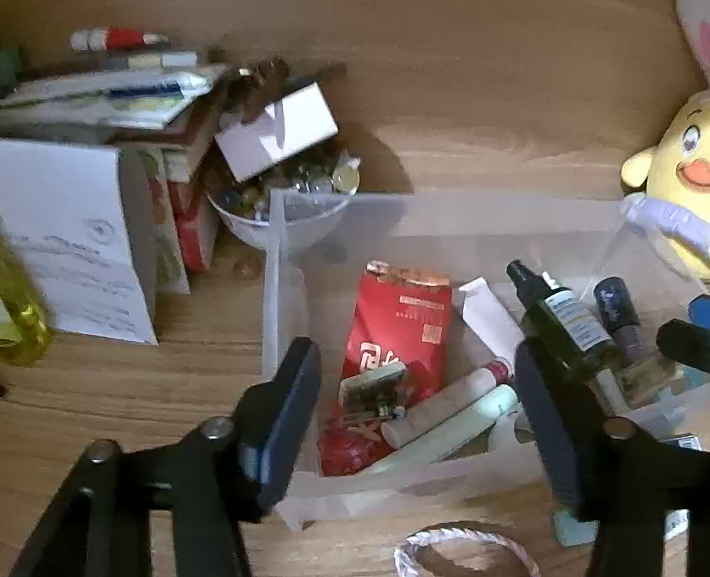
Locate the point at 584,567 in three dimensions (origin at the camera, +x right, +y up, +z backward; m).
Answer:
(0.109, -0.150, -0.159)

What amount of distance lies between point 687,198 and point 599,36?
0.161 meters

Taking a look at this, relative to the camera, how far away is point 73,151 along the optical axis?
0.153 metres

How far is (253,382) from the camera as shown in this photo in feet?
0.774

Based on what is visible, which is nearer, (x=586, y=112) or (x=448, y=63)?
(x=448, y=63)

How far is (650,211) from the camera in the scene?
288 millimetres

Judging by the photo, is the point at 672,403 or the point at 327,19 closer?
the point at 672,403

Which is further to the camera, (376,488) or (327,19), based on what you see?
(327,19)

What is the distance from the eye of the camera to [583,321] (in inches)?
8.54

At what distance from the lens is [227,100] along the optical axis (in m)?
0.255

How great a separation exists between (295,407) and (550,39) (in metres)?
0.333

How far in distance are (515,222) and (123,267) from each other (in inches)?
9.44

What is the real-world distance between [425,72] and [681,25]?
25.8cm

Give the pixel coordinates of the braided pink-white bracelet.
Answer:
(466, 559)

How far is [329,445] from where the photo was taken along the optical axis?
204 mm

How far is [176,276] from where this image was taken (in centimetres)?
26.8

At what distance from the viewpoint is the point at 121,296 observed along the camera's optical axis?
218 millimetres

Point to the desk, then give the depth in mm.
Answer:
(77, 400), 211 mm

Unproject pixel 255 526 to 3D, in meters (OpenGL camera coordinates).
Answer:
(-0.052, -0.116, -0.179)
